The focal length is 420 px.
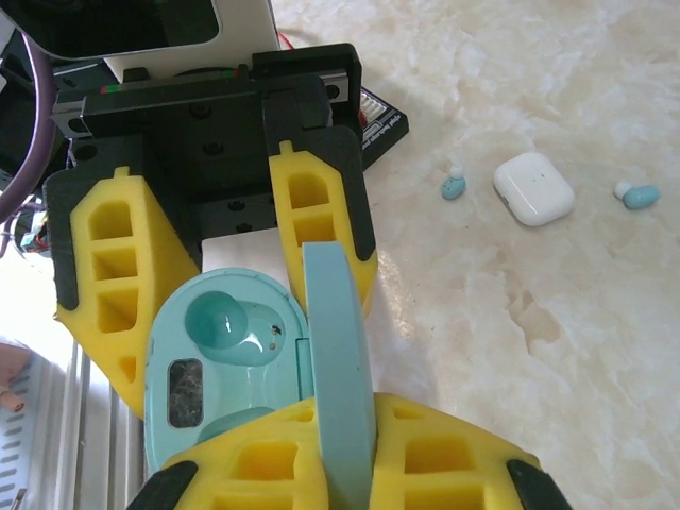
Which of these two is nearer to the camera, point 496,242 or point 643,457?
point 643,457

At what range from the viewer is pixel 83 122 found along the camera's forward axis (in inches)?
5.08

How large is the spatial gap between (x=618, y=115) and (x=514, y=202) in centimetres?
12.7

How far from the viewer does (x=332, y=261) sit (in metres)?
0.075

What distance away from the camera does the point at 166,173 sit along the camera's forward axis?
0.440 feet

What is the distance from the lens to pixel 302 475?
0.060 meters

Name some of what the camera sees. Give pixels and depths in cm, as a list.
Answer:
- closed white case (533,188): 31.4 cm
- upright lid (338,351): 6.7 cm

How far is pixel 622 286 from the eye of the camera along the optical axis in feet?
0.948

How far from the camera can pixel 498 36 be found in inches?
16.19

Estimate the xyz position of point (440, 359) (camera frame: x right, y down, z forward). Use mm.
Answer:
(71, 71, 298)

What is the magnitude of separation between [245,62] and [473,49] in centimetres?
35.4

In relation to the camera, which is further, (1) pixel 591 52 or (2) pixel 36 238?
(2) pixel 36 238

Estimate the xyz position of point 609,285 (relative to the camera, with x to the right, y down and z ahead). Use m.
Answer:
(0.189, 0.018, 0.291)

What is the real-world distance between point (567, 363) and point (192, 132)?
271 mm

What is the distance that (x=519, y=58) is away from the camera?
39.3 cm

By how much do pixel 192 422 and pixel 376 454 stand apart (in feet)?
0.157

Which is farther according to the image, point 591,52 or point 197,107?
point 591,52

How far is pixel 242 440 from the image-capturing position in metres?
0.070
